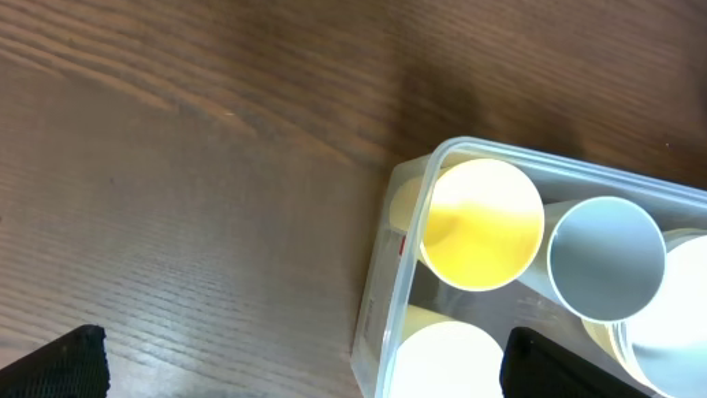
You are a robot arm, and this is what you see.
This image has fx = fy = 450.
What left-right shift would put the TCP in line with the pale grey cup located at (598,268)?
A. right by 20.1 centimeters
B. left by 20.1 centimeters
A

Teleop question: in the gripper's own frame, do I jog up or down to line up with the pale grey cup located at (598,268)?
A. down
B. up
A

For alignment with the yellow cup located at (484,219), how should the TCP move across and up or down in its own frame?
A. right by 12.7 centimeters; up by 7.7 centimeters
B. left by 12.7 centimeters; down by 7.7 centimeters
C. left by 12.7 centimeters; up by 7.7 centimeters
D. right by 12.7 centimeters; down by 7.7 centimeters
D

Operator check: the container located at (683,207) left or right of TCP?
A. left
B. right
B

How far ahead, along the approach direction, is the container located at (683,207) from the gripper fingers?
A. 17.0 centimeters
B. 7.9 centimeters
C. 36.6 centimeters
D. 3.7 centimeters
A

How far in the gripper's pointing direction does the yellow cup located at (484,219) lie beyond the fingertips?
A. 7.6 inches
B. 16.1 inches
A

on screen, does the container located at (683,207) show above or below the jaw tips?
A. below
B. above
B

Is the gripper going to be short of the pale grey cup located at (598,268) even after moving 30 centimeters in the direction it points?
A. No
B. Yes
A

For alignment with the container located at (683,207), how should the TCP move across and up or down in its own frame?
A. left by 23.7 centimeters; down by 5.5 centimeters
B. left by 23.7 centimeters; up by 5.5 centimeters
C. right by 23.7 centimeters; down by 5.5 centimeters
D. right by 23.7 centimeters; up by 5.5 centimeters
C

